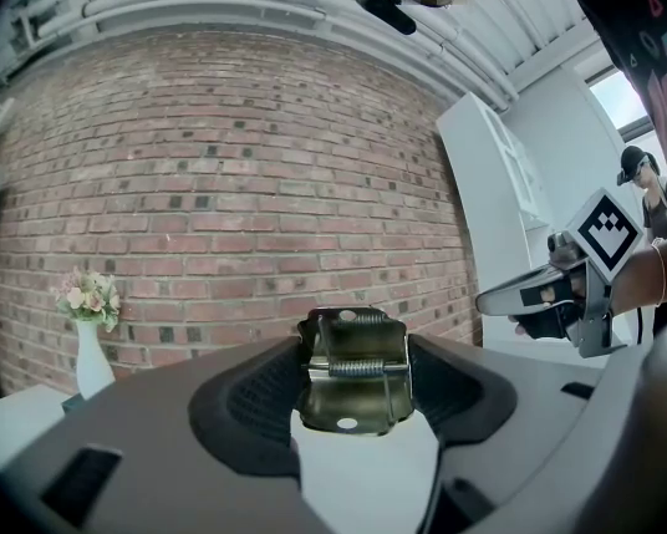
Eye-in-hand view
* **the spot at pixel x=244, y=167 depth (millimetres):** 528
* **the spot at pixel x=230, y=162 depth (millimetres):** 514
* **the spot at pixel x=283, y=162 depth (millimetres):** 571
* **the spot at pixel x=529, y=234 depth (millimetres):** 516
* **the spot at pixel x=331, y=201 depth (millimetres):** 610
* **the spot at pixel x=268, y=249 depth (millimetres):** 525
